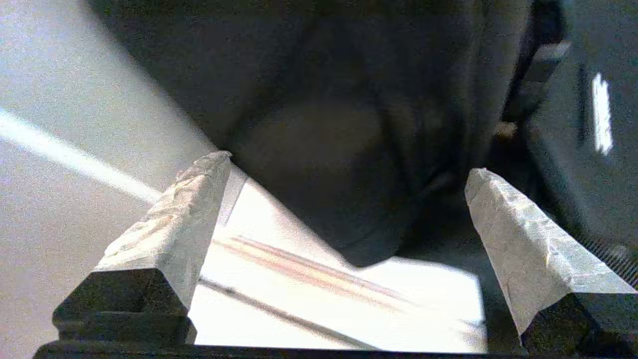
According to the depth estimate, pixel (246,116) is 10.9 cm from the camera.
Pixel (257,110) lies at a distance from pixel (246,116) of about 0.4 cm.
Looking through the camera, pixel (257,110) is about 10.8 cm away.
